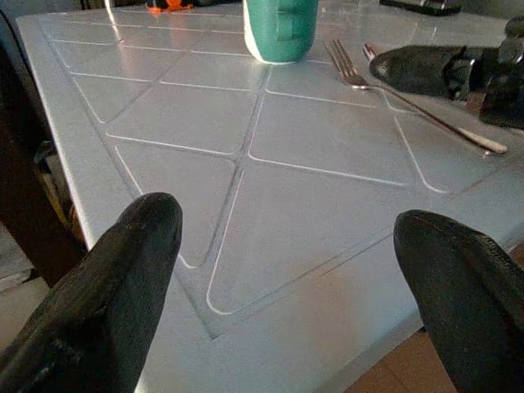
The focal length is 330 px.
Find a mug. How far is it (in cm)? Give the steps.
Pixel: (280, 29)
Opposite edges: (244, 32), (314, 32)
Size in pixels = 314 - 244 = 70 px
Real size ≈ 7.3 cm
Distance from the camera = focal length × real size / size in pixels = 330 × 7.3 / 70 = 34.4 cm
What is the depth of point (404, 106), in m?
0.27
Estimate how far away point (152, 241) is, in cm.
7.8
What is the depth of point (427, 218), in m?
0.09
